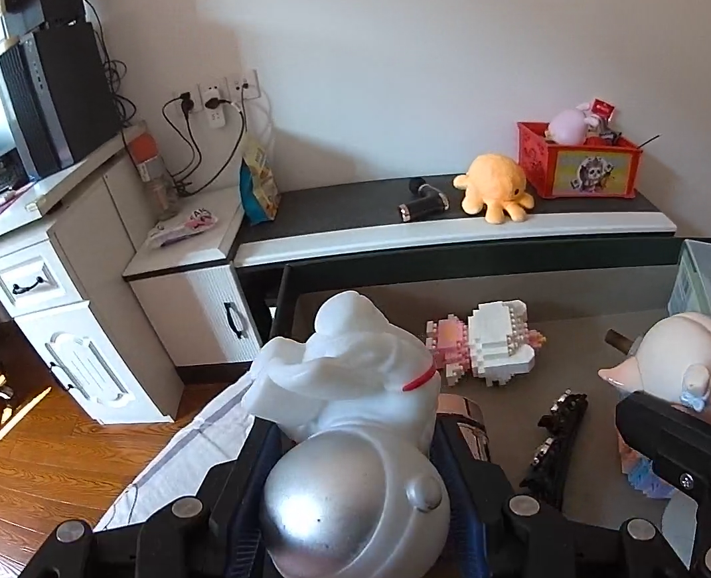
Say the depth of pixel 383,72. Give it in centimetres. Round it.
approximately 101 centimetres
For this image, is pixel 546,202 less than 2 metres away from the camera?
yes
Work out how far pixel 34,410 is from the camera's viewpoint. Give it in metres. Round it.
approximately 1.13 metres
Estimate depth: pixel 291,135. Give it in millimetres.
approximately 1106 millimetres
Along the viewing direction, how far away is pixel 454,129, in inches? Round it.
approximately 43 inches
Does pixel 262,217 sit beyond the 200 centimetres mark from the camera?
no
